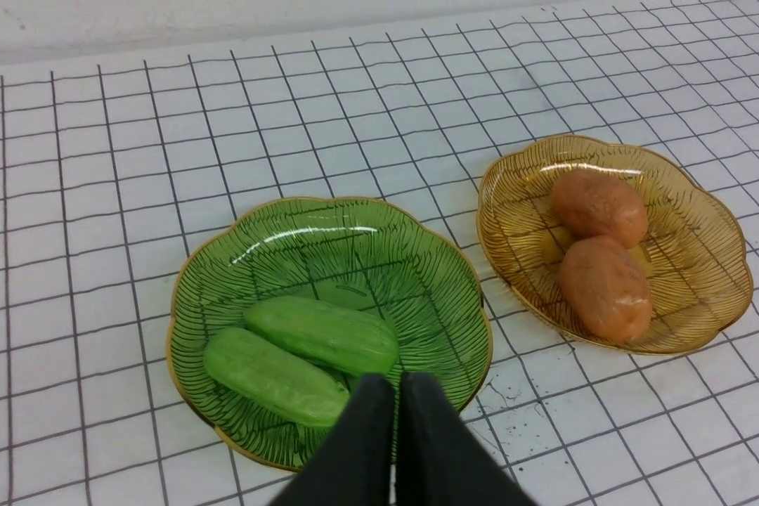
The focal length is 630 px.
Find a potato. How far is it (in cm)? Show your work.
Location: (602, 282)
Edge pixels: (574, 243), (641, 335)
Size in pixels = √((641 - 574)² + (335 - 243)²) = 114 px
Physical size ≈ 9.2 cm
Distance from the camera = focal length × physical size / size in pixels = 630 × 9.2 / 114 = 50.8 cm
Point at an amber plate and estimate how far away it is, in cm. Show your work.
Location: (689, 254)
Edge pixels: (477, 219), (749, 271)
Size in pixels = √((749 - 477)² + (271 - 219)²) = 277 px
Physical size ≈ 24.5 cm
Distance from the camera = focal length × physical size / size in pixels = 630 × 24.5 / 277 = 55.7 cm
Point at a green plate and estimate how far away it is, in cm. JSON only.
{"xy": [343, 251], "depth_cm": 56.6}
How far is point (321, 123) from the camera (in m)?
0.677
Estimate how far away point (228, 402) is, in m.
0.470
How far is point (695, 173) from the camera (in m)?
0.693
